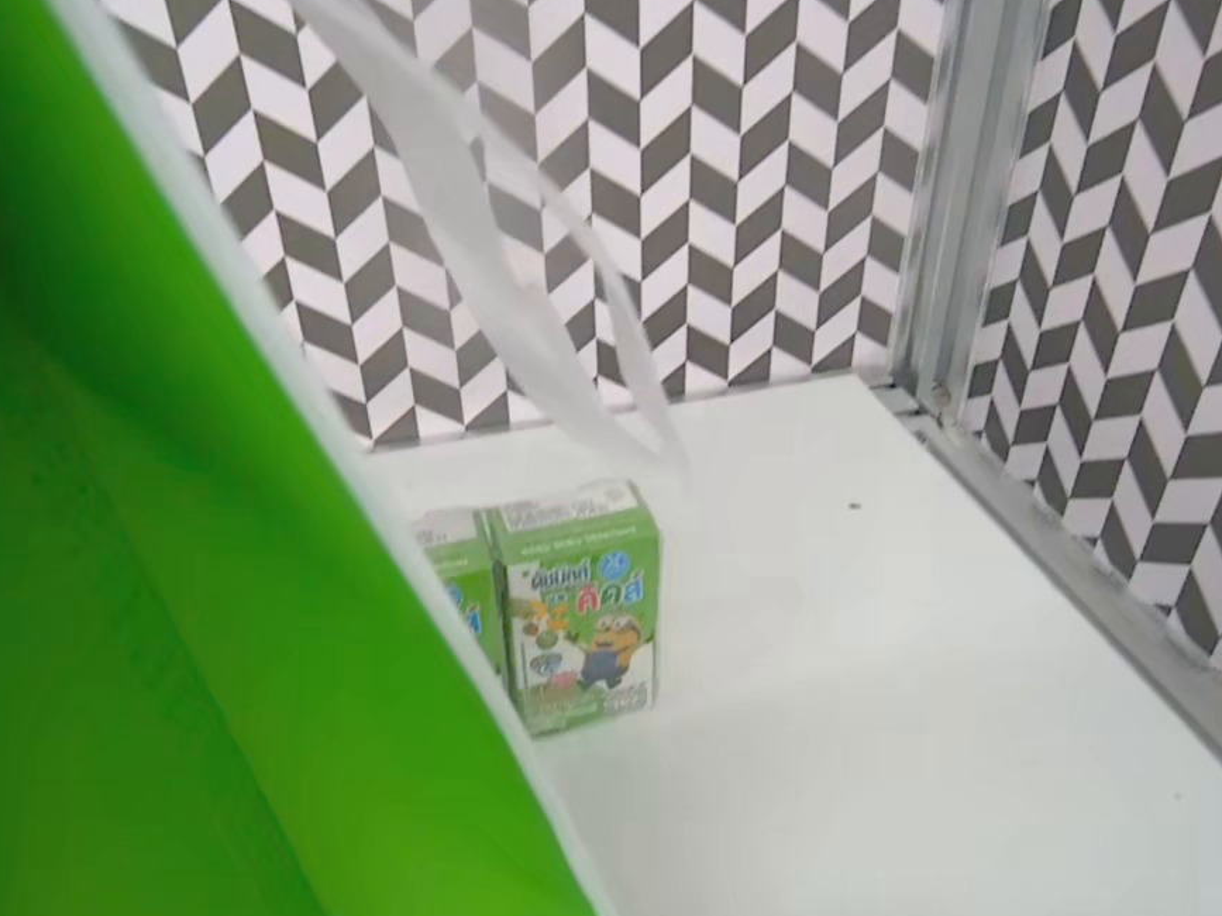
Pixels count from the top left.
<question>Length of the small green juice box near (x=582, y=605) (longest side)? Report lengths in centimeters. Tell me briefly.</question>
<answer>The actual length of the small green juice box near (x=582, y=605) is close to 7.5 centimeters.</answer>
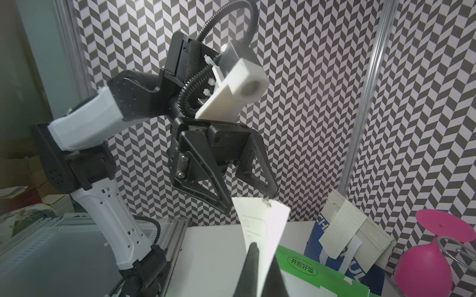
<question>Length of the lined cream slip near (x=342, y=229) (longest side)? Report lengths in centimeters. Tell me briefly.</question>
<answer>The actual length of the lined cream slip near (x=342, y=229) is close to 13.6 centimeters.</answer>
